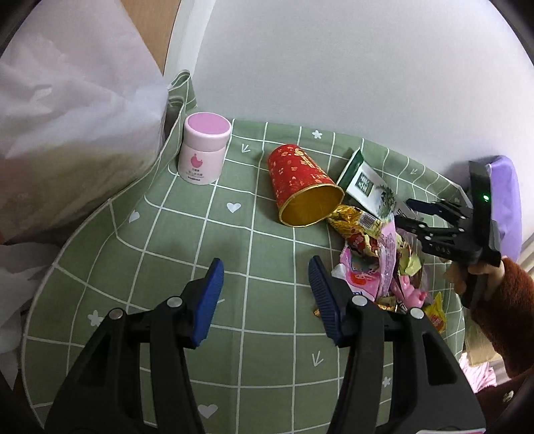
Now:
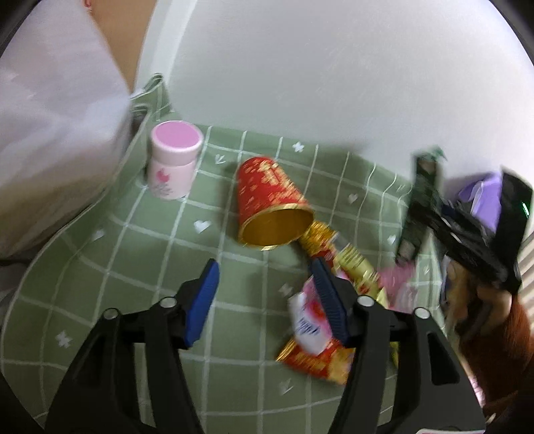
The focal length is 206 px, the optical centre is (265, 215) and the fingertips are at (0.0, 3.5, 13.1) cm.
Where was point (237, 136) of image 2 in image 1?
[259, 127]
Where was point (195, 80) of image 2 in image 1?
[218, 76]
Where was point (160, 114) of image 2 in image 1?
[186, 108]
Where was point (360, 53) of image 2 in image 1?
[367, 47]
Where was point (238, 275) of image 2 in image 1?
[271, 252]
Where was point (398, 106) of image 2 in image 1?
[405, 95]
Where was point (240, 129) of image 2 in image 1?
[261, 120]
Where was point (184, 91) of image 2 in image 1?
[207, 87]
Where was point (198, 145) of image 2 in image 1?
[229, 132]
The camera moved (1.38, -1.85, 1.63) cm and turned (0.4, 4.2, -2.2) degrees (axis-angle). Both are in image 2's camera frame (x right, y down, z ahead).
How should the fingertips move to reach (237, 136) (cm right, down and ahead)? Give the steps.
In image 1: (259, 127)
Lens distortion: too large to triangulate
Depth by eye ~ 25.4 cm
Right of the camera ~ -3.7 cm
Down from the camera ~ -10.2 cm
From the fingertips = (right, down, depth) - fingertips = (-3.7, -10.2, 25.4) - (0.0, 3.5, 13.1) = (-3.7, -13.7, 12.3) cm
Between the fingers? no
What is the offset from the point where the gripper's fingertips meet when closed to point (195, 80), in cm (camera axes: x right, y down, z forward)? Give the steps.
In image 1: (218, 76)
Lens distortion: too large to triangulate
Depth by eye ~ 20.1 cm
Right of the camera ~ -8.4 cm
Down from the camera ~ -16.4 cm
From the fingertips = (right, down, depth) - fingertips = (-8.4, -16.4, 20.1) - (0.0, 3.5, 13.1) = (-8.4, -19.9, 7.0) cm
Between the fingers? no
